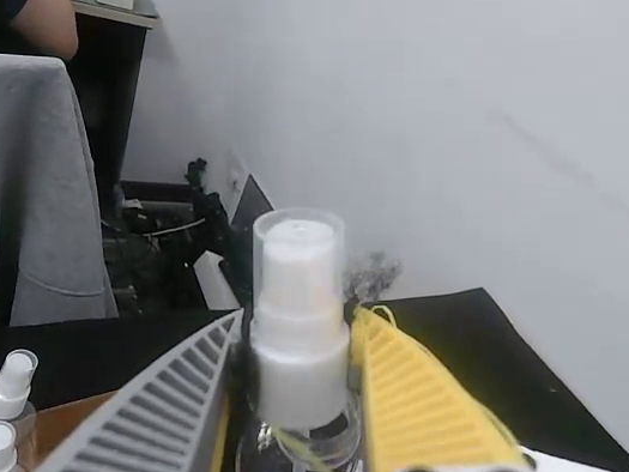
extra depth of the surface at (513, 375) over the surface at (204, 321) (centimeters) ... 10
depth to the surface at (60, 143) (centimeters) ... 61
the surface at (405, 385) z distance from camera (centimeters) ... 11
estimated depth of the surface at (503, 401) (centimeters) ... 66
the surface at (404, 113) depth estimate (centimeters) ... 104
